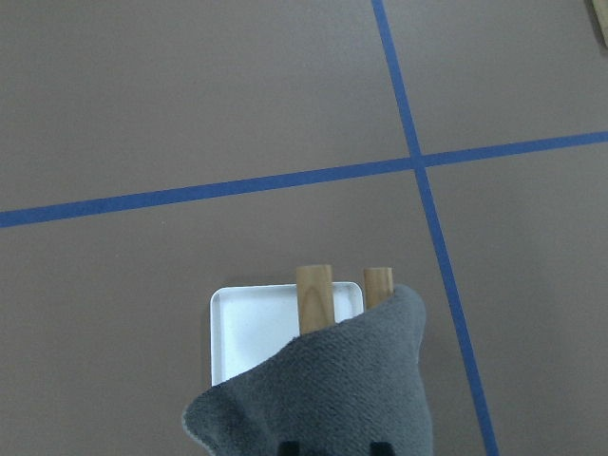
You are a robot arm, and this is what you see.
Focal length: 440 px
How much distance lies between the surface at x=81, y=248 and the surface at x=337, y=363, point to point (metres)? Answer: 0.195 metres
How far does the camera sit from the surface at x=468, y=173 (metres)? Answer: 0.363 metres
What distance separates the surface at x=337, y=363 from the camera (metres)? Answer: 0.166 metres
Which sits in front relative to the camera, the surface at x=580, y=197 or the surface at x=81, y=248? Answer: the surface at x=81, y=248
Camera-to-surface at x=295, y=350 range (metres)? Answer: 0.173 metres
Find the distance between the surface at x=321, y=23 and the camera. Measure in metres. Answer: 0.355 metres
